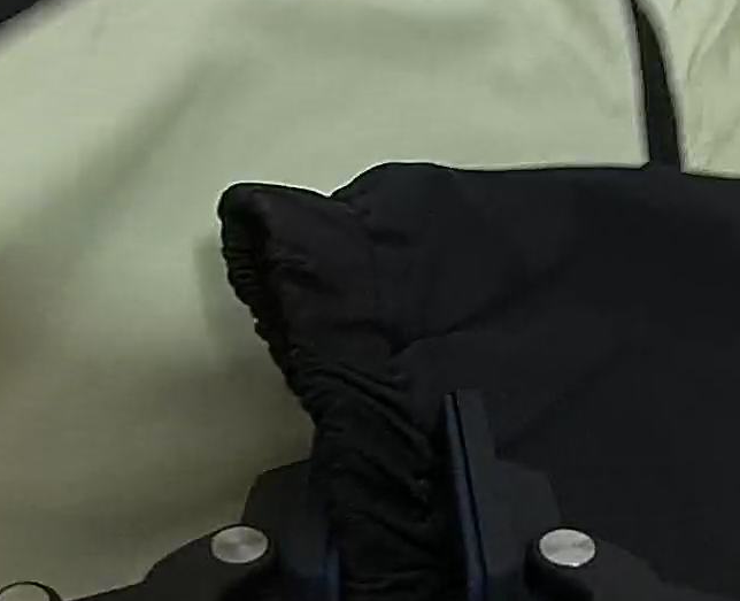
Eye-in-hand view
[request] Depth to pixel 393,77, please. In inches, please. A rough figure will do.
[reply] 6 in
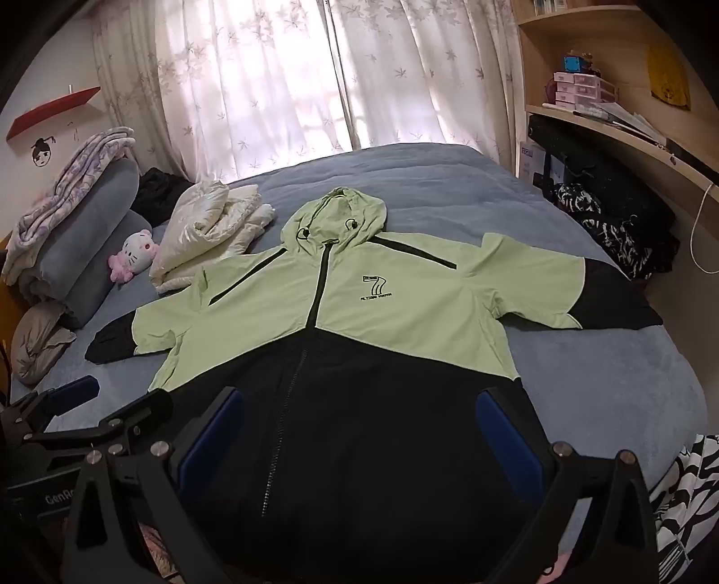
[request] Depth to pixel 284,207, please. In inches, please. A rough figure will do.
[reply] 31 in
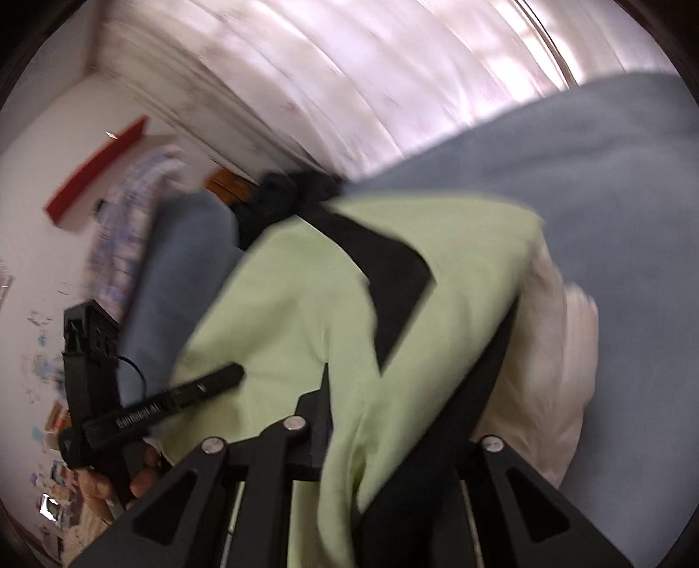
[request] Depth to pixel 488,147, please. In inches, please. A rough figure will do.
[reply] 18 in
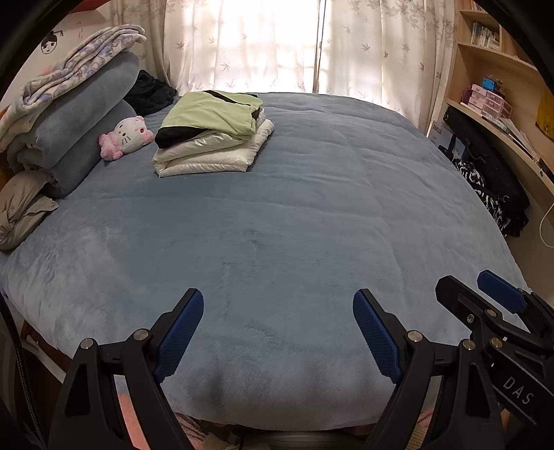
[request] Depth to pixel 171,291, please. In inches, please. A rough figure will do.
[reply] 12 in
